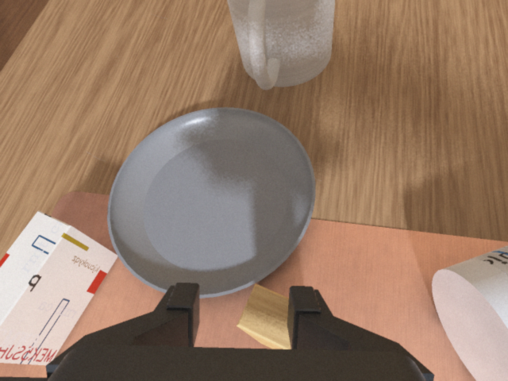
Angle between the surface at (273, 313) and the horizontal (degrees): 0
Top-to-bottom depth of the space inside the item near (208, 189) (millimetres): 15
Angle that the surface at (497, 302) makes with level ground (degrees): 17
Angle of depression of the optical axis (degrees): 61
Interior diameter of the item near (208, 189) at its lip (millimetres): 139
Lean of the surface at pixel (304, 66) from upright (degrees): 1
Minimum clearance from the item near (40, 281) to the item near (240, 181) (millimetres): 5
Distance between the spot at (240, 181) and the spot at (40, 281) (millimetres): 136
